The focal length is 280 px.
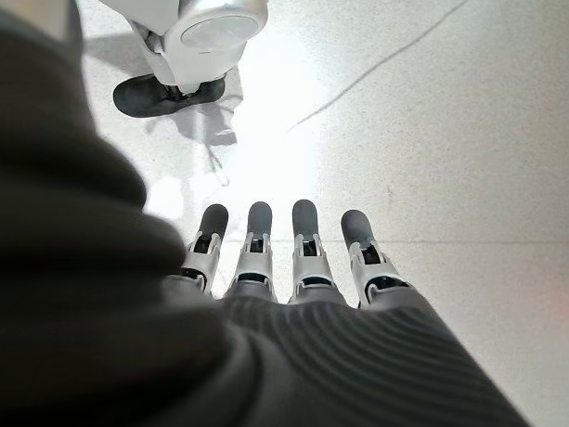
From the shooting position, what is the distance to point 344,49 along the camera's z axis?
1.617 ft

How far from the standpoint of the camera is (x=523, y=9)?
1.788ft

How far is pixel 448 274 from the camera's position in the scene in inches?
24.20

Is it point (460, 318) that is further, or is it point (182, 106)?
point (460, 318)

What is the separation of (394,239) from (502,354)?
40.6cm

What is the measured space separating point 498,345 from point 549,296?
16.1 cm

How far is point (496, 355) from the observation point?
677 millimetres

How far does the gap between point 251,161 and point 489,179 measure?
478 mm

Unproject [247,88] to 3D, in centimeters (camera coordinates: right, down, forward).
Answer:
(-6.4, -21.5, 47.5)

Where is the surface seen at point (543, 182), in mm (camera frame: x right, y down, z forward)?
(537, -65, 623)

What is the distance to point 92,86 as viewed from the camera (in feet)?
1.401

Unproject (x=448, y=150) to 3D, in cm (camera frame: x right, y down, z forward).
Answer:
(31.2, -12.0, 56.4)

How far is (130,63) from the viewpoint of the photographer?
0.433 metres

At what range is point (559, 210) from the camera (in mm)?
645

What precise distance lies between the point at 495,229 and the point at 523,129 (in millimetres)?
205

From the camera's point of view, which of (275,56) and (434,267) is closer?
(275,56)

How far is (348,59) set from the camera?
1.631ft

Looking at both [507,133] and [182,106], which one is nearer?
[182,106]

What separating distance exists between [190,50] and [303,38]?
0.996 ft

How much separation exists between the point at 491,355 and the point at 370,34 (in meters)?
0.735

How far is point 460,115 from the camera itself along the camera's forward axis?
1.820ft
